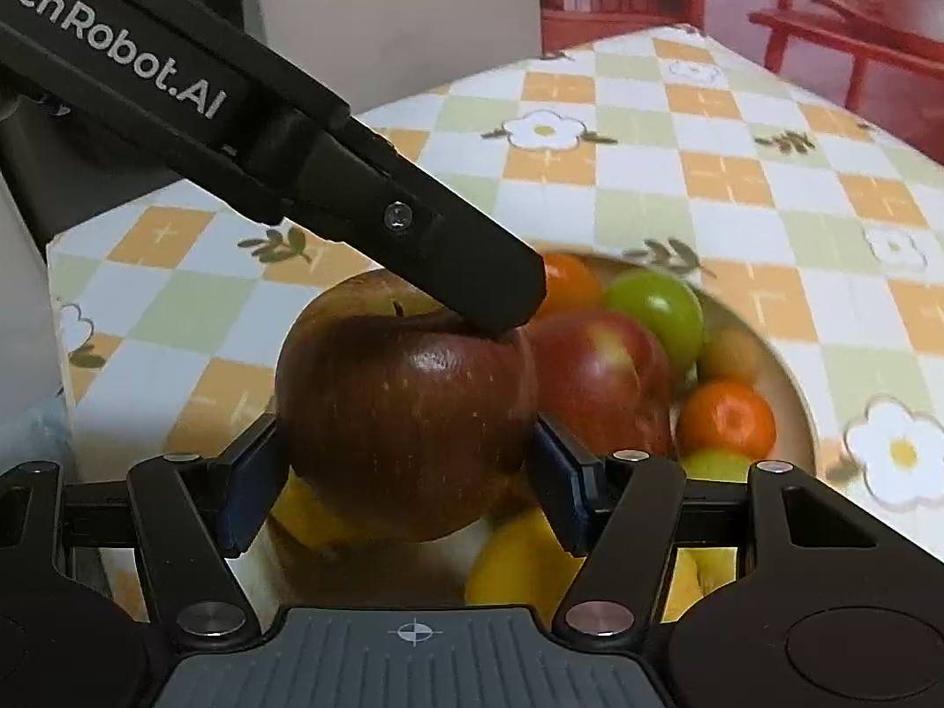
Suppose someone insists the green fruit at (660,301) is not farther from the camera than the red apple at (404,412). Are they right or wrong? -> wrong
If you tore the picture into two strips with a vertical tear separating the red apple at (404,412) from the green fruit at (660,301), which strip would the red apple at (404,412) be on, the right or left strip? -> left
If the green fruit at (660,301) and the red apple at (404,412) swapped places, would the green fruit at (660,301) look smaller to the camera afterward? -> no
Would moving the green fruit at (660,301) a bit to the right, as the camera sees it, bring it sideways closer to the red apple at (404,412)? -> no
